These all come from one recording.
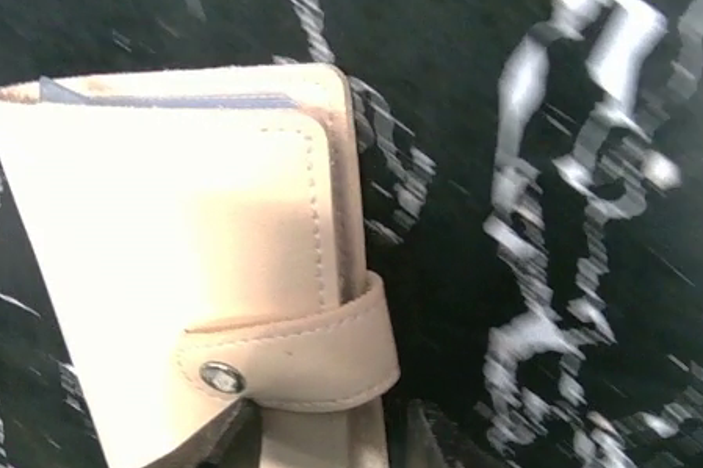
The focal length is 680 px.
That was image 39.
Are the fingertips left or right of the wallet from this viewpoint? right
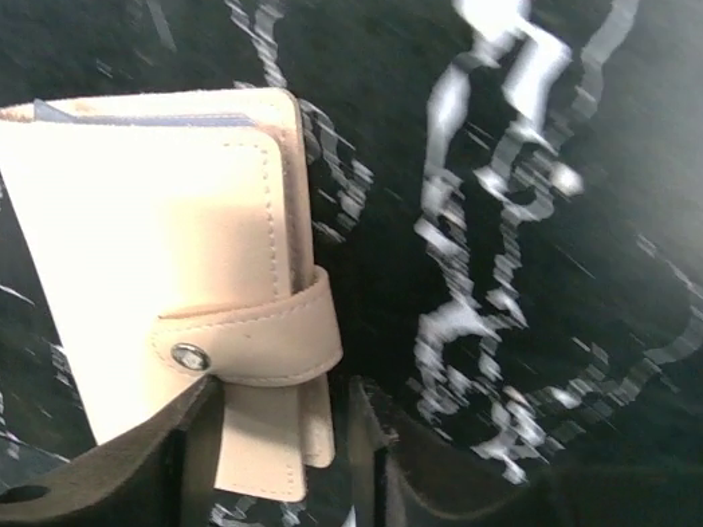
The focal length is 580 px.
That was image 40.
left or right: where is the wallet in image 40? left
